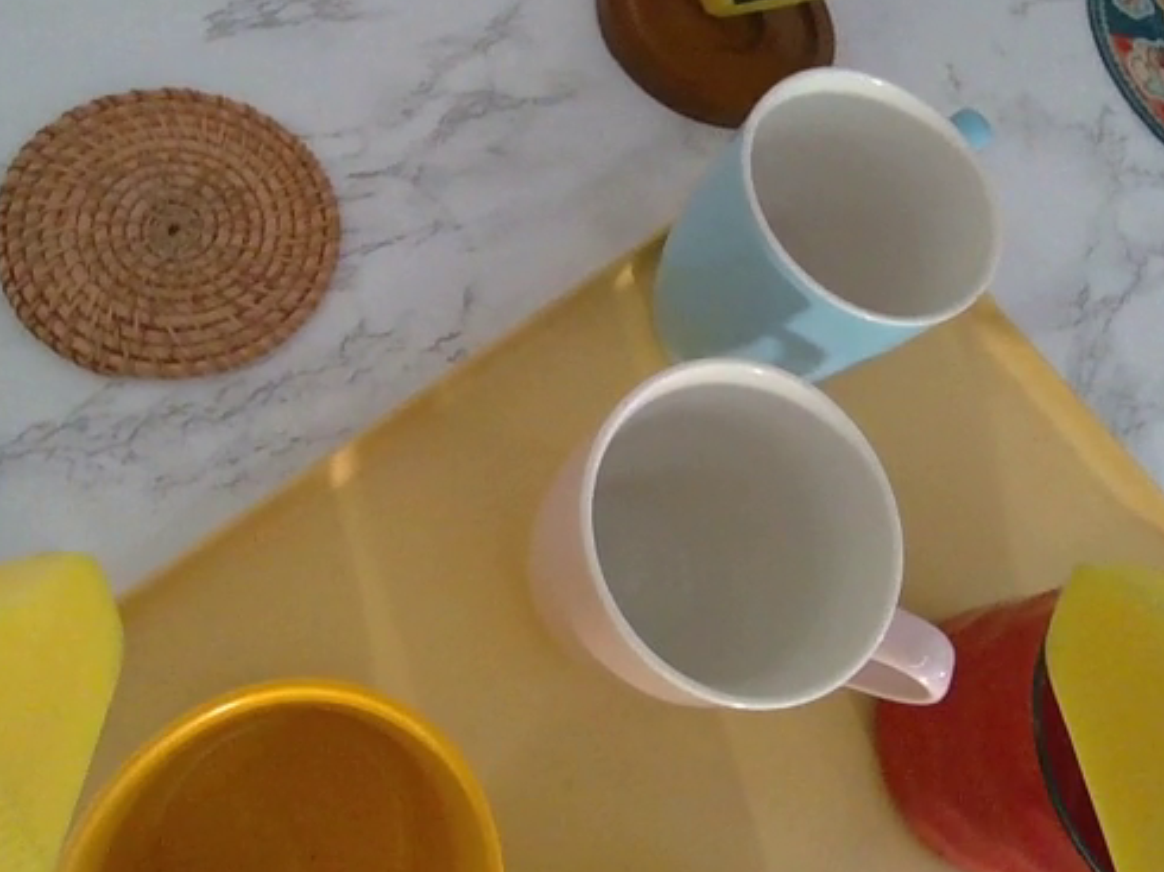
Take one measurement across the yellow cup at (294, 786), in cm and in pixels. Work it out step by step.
Real size ≈ 6.7 cm
Opposite edges: (108, 786), (478, 786)
Size in the image = 478 − 108 = 370 px
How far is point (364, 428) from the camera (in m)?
0.290
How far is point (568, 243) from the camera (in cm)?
35.2
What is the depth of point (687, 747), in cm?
29.1
